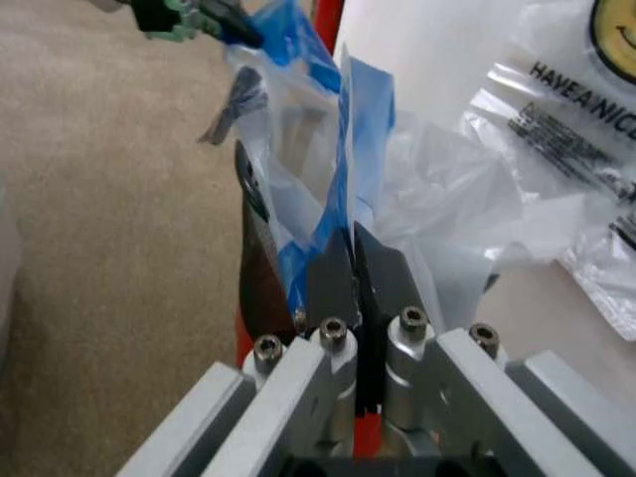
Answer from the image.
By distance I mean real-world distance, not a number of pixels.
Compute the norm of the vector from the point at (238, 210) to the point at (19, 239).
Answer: ~14.1 inches
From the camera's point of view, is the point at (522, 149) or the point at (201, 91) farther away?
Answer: The point at (201, 91)
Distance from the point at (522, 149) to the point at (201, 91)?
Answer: ~36.6 inches
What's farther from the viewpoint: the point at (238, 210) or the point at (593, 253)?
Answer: The point at (238, 210)
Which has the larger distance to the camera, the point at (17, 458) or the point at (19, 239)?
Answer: The point at (19, 239)
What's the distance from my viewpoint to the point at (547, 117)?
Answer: ~15.4 inches
